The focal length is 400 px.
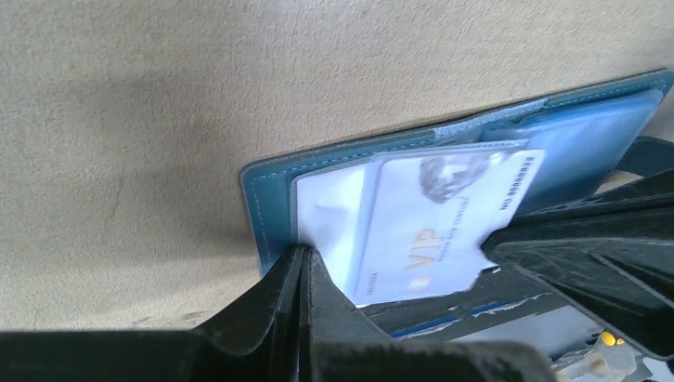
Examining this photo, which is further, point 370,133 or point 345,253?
point 345,253

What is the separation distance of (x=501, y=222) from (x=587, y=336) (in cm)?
64.0

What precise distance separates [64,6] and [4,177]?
0.145ft

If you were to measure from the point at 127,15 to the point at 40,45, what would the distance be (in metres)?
0.016

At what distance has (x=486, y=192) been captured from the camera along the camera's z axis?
140 millimetres

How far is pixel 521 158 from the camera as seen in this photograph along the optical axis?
13.2 centimetres

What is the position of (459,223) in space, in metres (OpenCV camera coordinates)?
(0.045, 0.012, 0.149)

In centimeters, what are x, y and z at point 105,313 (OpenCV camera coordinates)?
(-8.4, 4.4, 14.0)

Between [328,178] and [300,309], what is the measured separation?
42 mm

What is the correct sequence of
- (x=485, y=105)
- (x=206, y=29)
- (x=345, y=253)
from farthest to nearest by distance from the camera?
1. (x=345, y=253)
2. (x=485, y=105)
3. (x=206, y=29)

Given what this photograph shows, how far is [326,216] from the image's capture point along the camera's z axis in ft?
0.430

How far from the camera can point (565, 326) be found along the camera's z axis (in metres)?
0.498

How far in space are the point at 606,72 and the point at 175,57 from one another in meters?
0.136

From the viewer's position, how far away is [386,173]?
0.123 meters

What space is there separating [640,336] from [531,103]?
102 millimetres

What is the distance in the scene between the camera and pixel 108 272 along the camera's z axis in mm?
122

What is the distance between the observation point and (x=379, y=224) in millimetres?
140

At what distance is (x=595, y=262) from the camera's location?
14.7 centimetres

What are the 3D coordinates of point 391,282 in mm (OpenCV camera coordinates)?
(23, 39, 171)

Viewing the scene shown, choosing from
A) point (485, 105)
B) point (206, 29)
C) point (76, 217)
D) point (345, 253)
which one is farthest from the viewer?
point (345, 253)

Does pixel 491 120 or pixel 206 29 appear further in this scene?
pixel 491 120

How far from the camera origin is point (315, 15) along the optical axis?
0.082m

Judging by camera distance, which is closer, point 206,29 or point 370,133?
point 206,29
